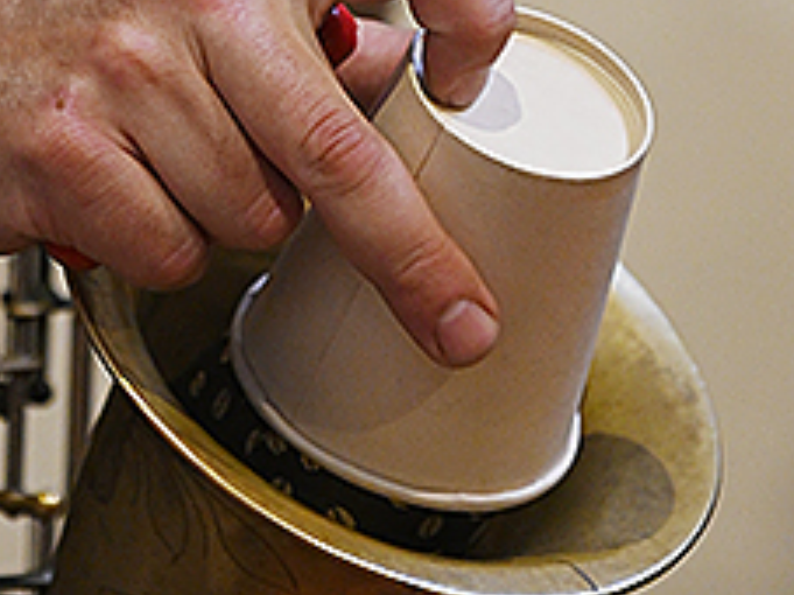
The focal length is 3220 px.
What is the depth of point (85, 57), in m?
0.65
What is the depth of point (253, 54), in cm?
63.3
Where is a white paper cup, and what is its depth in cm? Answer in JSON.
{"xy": [519, 243], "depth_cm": 64.3}
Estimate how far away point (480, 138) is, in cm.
64.3
